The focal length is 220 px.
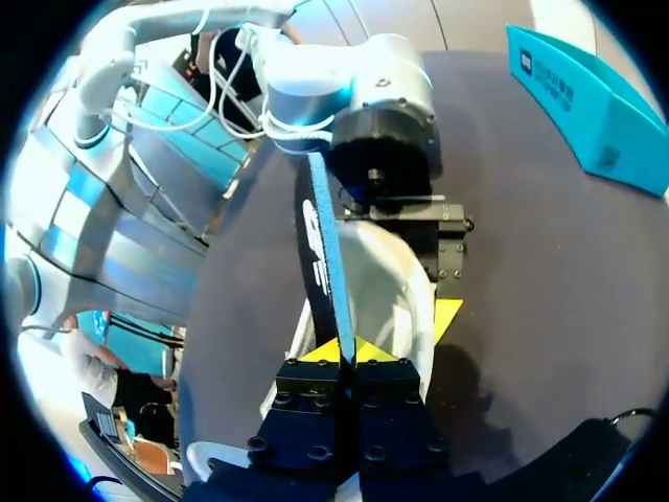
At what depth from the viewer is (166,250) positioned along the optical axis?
51.0cm

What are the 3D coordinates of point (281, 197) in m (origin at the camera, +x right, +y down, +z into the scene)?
(-0.108, -0.097, 0.335)

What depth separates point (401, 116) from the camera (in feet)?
0.37

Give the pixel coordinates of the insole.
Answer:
[319,252]

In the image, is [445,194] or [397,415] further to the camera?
[445,194]

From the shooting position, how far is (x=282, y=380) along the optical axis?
2.88 inches

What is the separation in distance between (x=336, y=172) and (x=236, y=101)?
106.00 inches

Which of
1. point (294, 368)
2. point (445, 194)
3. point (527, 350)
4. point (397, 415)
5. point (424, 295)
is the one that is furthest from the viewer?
point (445, 194)

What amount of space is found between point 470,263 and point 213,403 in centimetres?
38.9

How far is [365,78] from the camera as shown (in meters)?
0.18

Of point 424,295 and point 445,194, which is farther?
point 445,194

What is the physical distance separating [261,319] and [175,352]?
1885mm

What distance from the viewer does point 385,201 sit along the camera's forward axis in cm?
16.9

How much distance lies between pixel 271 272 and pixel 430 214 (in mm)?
211

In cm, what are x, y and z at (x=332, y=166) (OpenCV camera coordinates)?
(-1.1, -6.1, 14.0)

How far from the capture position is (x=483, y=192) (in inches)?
8.16

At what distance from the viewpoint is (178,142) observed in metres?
1.43

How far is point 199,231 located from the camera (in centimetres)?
185.6
